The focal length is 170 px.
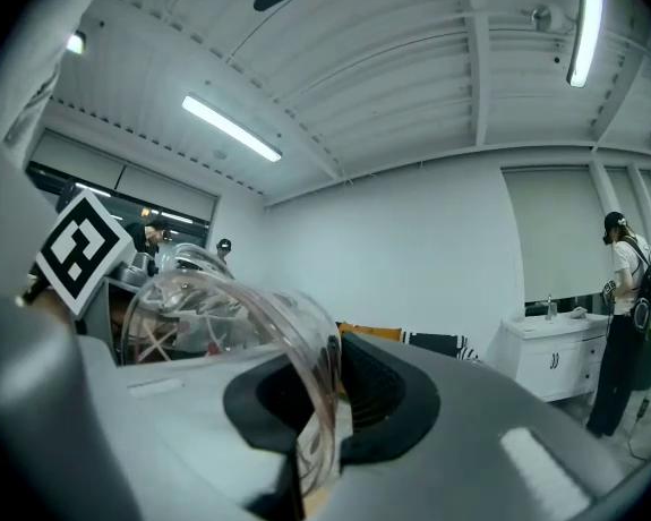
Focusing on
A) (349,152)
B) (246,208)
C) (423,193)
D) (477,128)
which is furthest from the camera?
(246,208)

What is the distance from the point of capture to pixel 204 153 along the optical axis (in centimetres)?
208.1

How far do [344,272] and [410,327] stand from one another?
105.8cm

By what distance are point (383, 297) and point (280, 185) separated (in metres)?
2.649

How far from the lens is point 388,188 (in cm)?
204.4

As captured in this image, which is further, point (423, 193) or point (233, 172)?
point (233, 172)

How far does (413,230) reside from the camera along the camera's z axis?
1794mm

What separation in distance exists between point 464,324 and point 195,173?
14.105ft

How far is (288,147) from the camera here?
6.575 feet

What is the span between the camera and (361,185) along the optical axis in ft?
7.565

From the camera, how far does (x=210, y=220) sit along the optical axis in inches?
114.45

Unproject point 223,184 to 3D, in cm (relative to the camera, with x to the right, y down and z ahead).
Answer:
(-192.8, -139.9, 277.9)

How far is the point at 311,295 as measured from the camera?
2.554 m

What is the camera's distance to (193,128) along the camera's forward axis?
5.125 ft

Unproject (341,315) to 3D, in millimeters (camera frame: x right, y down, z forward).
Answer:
(204, 726, 2205)

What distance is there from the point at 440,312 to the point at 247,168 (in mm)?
3404

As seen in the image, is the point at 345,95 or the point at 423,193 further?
the point at 423,193
